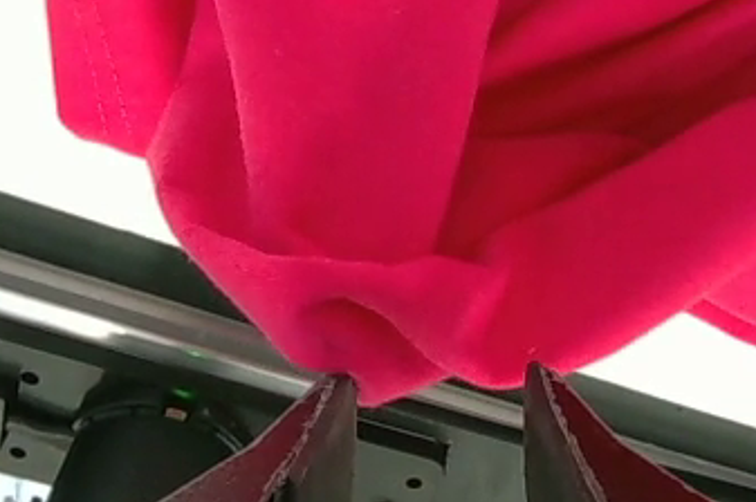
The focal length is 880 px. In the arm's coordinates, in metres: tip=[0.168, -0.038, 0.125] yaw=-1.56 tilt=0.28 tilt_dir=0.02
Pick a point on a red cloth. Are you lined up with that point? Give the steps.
Red cloth: pixel (505, 50)
Where the gripper would land: (438, 194)
Gap right in the image ~ 0.016 m
Gap up in the image ~ 0.022 m
Image right, in the arm's axes = (cos(yaw), sin(yaw)) = (cos(-1.56), sin(-1.56)) = (0.011, -1.000)
Image up, in the arm's axes = (-sin(yaw), cos(yaw)) = (1.000, 0.011)
Move = gap right * image right + gap up * image up = 0.016 * (0.011, -1.000) + 0.022 * (1.000, 0.011) = (0.022, -0.016) m
New position = tip + move = (0.168, -0.038) + (0.022, -0.016) = (0.190, -0.054) m
Length of the move = sqrt(0.022**2 + (-0.016)**2) = 0.027 m
Lined up (within 0.02 m)? 0.027 >= 0.02, so no
